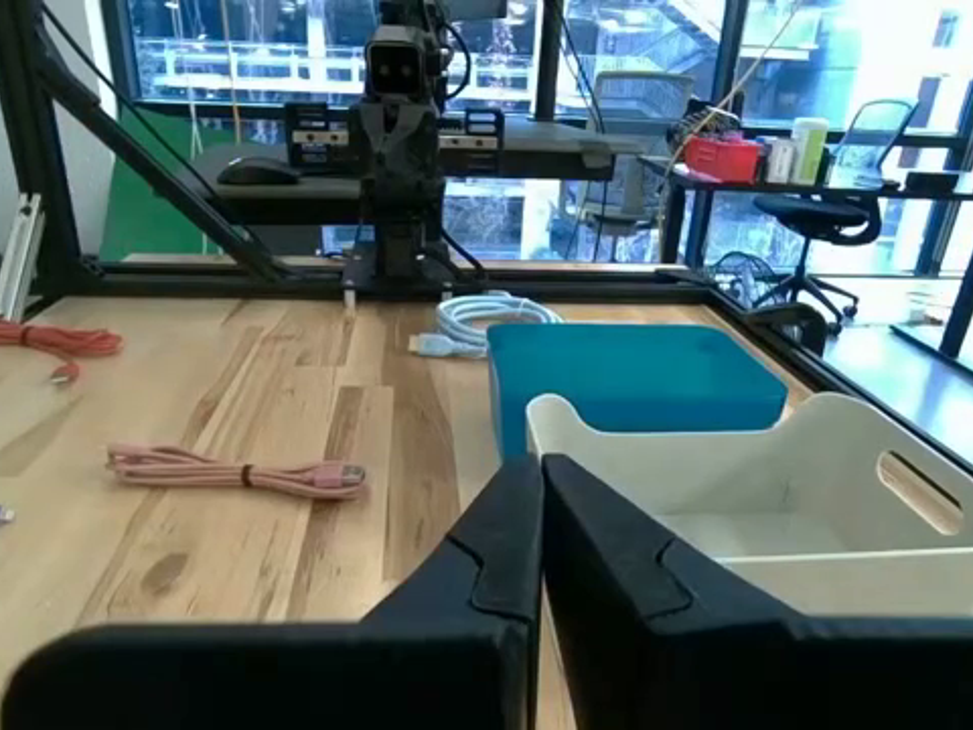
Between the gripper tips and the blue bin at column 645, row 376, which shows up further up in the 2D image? The blue bin at column 645, row 376
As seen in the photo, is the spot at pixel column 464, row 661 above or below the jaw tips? Below
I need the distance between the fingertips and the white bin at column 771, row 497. Approx. 32.7 cm
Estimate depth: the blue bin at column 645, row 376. Approx. 51.0 cm
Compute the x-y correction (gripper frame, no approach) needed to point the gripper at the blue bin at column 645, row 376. 11.3 cm to the right / 13.0 cm down
